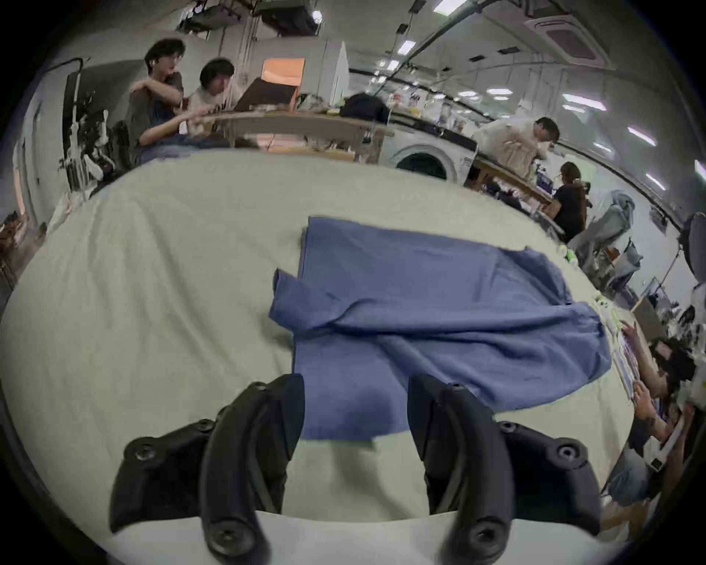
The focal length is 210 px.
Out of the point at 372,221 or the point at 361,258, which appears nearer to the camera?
the point at 361,258

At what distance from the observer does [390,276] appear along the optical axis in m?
0.208

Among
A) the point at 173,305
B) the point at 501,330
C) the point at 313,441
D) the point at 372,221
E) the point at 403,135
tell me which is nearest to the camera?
the point at 313,441

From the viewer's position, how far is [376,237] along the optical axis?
247 millimetres

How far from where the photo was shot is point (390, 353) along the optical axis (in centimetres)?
15.1

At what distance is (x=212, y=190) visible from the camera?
296mm

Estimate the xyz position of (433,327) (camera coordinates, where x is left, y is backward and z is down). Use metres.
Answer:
(-0.065, -0.159, 0.036)

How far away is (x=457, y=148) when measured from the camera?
3.138 feet

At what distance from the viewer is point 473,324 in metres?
0.164

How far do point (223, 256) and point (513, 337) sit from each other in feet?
1.017

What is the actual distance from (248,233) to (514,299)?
1.132ft

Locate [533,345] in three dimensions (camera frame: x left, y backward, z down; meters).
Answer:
(-0.190, -0.160, 0.065)

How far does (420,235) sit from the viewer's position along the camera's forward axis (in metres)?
0.269

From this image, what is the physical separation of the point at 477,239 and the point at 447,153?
999 mm

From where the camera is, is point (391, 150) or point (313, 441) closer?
point (313, 441)

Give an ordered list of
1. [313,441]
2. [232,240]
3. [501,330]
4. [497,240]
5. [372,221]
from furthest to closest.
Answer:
[497,240], [372,221], [232,240], [501,330], [313,441]

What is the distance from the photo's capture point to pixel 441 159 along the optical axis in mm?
1033

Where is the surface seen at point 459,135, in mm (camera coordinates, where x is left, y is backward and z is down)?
(-603, -895, -842)

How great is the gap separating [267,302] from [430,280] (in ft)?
0.537

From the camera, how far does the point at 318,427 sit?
0.107 metres

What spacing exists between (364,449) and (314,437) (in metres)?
0.031

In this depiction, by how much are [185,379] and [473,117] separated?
1.665 meters
